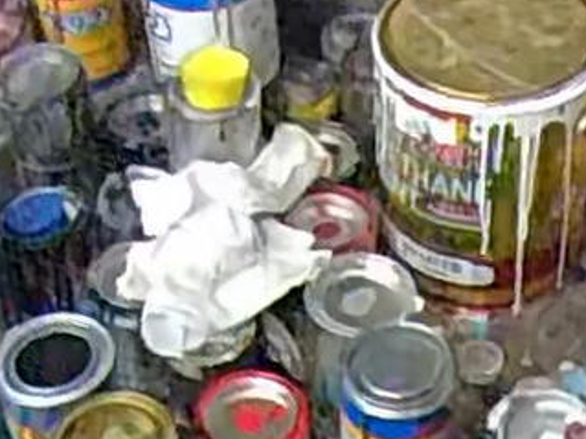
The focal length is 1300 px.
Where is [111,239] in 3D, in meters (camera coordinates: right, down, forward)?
(-0.136, 0.015, 0.981)

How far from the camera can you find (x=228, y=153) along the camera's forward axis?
0.979 m

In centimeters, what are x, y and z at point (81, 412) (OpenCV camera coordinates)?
(-12.4, 11.4, 78.0)

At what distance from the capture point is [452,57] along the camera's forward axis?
2.907ft

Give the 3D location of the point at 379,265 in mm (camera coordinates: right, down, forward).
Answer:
(61, 32, 910)

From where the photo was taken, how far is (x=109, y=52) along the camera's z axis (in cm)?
113.0

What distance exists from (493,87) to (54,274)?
33.7 cm

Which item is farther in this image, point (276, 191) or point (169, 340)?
point (276, 191)

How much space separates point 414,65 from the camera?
0.885 m

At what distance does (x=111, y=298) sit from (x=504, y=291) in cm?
29.2

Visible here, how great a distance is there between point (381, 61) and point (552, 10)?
0.428ft

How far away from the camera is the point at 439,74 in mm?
877

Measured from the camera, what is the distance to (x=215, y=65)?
0.971 metres

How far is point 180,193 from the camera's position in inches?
37.05

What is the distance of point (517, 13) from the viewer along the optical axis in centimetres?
91.3

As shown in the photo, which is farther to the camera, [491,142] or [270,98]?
[270,98]

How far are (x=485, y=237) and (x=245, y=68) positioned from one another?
0.723 ft

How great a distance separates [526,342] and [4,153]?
0.427m

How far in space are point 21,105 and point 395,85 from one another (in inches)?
11.57

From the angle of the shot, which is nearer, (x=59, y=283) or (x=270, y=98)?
(x=59, y=283)

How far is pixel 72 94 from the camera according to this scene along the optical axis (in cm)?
97.1
